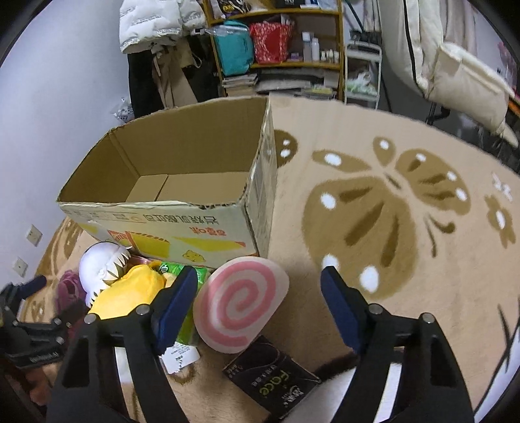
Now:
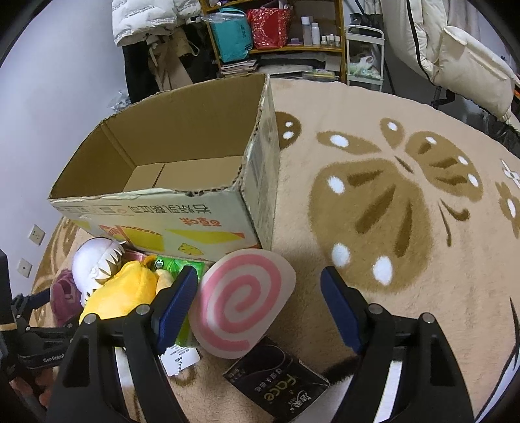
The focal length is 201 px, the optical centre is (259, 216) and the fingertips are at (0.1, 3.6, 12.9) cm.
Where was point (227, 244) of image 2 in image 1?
[229, 252]
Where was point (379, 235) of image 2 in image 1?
[367, 246]
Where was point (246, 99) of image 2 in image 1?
[249, 122]
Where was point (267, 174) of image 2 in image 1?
[265, 190]
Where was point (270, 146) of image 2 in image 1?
[269, 164]
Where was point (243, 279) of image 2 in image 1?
[242, 283]
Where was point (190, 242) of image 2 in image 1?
[195, 249]
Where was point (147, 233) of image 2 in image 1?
[155, 239]
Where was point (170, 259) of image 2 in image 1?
[174, 265]
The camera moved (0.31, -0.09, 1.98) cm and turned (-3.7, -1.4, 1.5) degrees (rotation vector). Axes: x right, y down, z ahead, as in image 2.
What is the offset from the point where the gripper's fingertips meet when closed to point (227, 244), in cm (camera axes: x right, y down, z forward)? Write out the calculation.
Same point in image 1: (229, 252)
Lens distortion: small
Corrected for the turn = (229, 252) rotated by (3.7, 1.4, -1.5) degrees = (235, 239)
Parallax in x = 235 - 227 = 8 px, too small to triangulate
Depth by eye ≈ 13.9 cm
Right of the camera = (x - centre x) × depth / focal length = (227 - 259) × 13.9 / 201 = -2.2 cm
Down from the camera = (y - centre y) × depth / focal length = (244 - 216) × 13.9 / 201 = 1.9 cm
From the fingertips = (right, down, depth) - fingertips = (-2.2, 1.9, 13.9) - (0.1, 3.6, 12.9) = (-2.3, -1.7, 1.0) cm
Between the fingers? maybe
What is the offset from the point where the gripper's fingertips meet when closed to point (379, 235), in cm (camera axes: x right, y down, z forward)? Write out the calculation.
Same point in image 1: (367, 246)
Lens distortion: too large to triangulate
Depth by eye ≈ 17.4 cm
Right of the camera ≈ 12.0 cm
Down from the camera ≈ 1.9 cm
From the fingertips = (right, down, depth) - fingertips = (12.0, 1.9, 17.4) - (0.1, 3.6, 12.9) = (11.9, -1.7, 4.5) cm
Between the fingers? no
